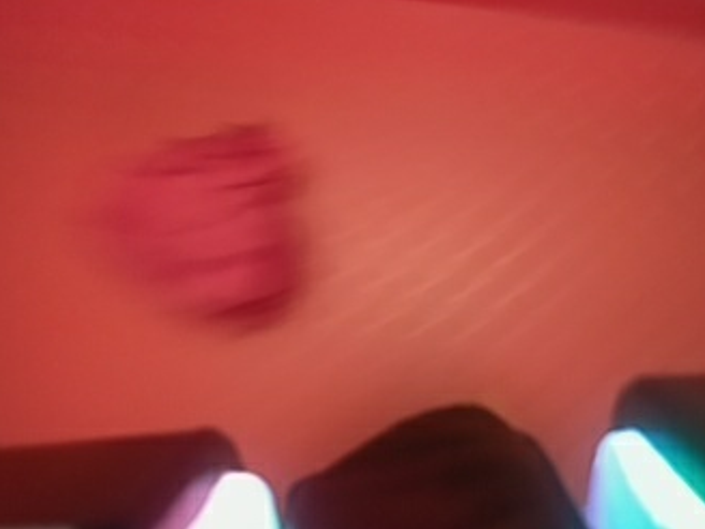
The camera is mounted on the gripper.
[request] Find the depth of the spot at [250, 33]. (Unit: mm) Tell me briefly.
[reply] Relative to the camera, the spot at [250, 33] sits at a depth of 191 mm.
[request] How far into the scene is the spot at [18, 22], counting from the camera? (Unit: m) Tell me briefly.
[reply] Relative to the camera, the spot at [18, 22] sits at a depth of 0.196 m.
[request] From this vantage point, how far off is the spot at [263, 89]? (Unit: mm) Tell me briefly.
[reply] In this image, the depth of the spot at [263, 89] is roughly 190 mm.
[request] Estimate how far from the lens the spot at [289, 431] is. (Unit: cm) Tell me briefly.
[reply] The spot at [289, 431] lies at roughly 18.3 cm from the camera.
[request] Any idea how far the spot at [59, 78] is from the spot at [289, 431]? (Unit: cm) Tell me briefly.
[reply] The Euclidean distance from the spot at [59, 78] to the spot at [289, 431] measures 11.1 cm.
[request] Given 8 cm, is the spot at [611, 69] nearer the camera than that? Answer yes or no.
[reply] No
